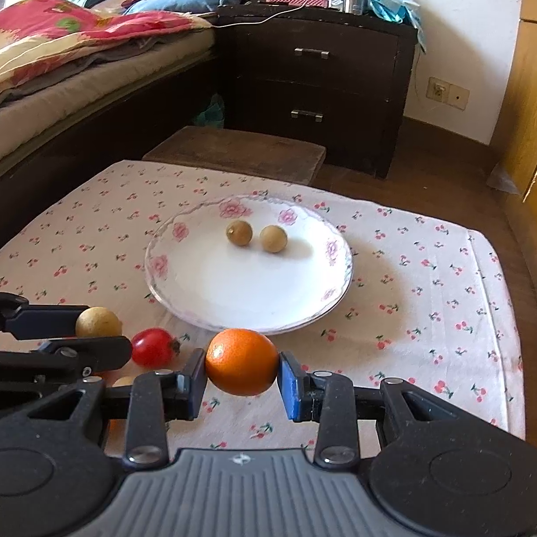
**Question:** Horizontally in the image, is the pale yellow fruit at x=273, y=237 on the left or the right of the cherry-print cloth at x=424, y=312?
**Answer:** left

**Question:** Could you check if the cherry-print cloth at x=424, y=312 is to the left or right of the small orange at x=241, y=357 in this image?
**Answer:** right

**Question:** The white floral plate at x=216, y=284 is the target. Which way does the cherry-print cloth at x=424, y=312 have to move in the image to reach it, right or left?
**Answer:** left

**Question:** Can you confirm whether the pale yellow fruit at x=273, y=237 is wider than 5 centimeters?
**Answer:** no

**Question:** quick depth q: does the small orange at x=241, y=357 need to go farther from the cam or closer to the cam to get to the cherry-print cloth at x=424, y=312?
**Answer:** farther

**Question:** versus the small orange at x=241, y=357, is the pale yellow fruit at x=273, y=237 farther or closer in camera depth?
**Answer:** farther

